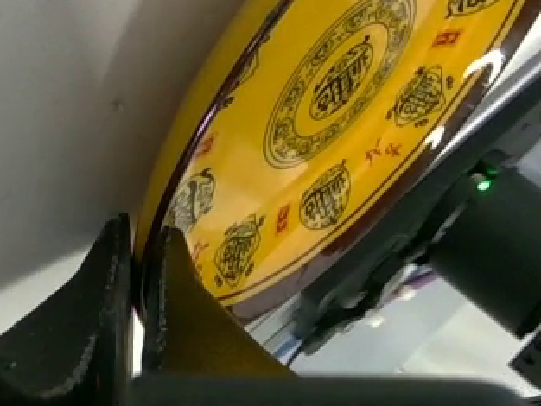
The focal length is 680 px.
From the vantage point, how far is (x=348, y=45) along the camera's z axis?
6.68 inches

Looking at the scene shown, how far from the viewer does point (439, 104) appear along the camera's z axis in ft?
0.744

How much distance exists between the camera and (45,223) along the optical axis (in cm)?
13.2

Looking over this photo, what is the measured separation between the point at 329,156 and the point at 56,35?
11.8 centimetres

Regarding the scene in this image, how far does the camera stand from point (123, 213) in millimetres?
147

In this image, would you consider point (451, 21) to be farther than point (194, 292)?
Yes

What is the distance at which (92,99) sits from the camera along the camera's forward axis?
118mm

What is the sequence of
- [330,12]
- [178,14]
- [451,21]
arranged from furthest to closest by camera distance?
[451,21], [330,12], [178,14]

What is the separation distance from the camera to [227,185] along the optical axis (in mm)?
172

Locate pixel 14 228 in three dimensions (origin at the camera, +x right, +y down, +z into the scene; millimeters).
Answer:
(-49, 5, 126)

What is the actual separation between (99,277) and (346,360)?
39.6cm

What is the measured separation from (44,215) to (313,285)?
179 mm

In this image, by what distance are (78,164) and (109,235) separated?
0.049 ft

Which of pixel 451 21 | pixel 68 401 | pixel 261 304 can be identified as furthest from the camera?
pixel 261 304

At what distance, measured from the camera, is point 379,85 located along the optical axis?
20.0 cm

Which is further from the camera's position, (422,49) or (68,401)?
(422,49)

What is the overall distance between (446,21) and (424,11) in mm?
14

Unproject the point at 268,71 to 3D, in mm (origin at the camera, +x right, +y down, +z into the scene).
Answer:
(-1, -29, 150)

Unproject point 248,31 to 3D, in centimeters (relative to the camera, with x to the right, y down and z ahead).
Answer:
(-0.4, -3.0, 11.6)

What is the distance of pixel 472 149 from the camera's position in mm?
328

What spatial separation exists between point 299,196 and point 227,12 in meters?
0.087

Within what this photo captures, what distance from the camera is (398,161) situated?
23.5 cm

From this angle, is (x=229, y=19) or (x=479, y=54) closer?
(x=229, y=19)
